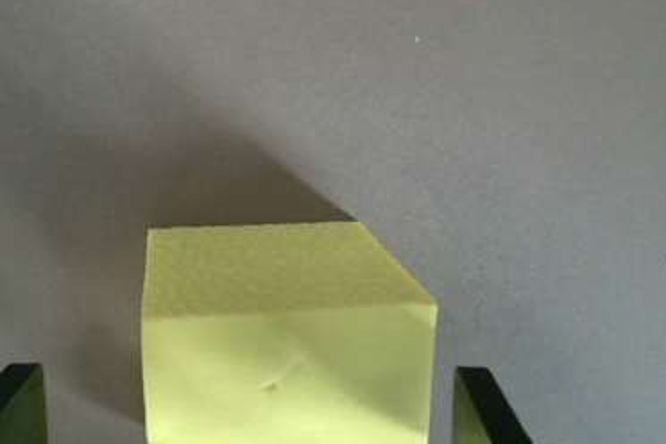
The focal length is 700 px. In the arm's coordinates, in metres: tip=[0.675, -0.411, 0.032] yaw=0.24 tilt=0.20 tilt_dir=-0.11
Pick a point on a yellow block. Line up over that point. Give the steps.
Yellow block: pixel (285, 396)
Spot straight below the gripper: (248, 406)
Gap right in the picture ≈ 0.005 m
Gap up in the picture ≈ 0.014 m
Picture right, in the arm's axes = (cos(yaw), sin(yaw)) = (cos(0.24), sin(0.24)) = (0.971, 0.238)
Picture up, in the arm's axes = (-sin(yaw), cos(yaw)) = (-0.238, 0.971)
Move = gap right × picture right + gap up × picture up = 0.005 × (0.971, 0.238) + 0.014 × (-0.238, 0.971) = (0.002, 0.015) m
New position = tip + move = (0.675, -0.411) + (0.002, 0.015) = (0.677, -0.396) m
Length of the move = √(0.002² + 0.015²) = 0.015 m
Lined up to begin with (within 0.02 m)? 0.015 < 0.02, so yes
